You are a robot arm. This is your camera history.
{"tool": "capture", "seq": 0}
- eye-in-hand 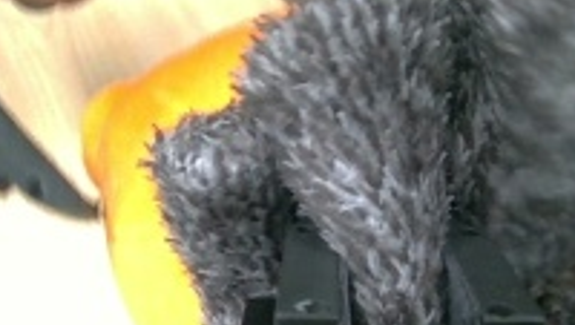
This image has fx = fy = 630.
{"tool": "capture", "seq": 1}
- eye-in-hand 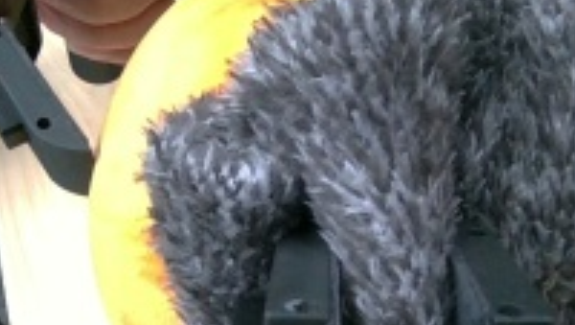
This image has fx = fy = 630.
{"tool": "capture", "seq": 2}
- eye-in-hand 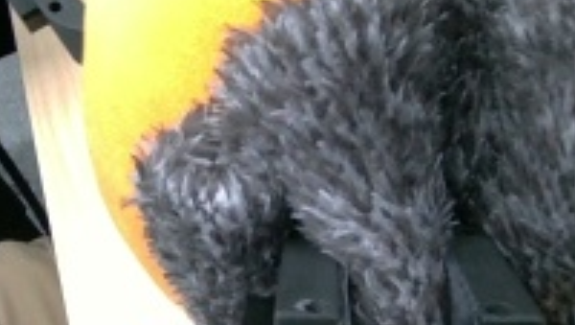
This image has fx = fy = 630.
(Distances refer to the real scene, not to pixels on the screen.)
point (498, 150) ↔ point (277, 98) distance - 1.3 inches.
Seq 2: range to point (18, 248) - 15.8 inches.
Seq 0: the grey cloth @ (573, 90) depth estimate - 3.2 inches.
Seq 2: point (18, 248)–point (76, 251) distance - 6.5 inches.
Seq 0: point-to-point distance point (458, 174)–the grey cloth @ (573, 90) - 0.7 inches.
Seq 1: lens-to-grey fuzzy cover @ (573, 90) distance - 3.2 inches.
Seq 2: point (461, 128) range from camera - 3.5 inches.
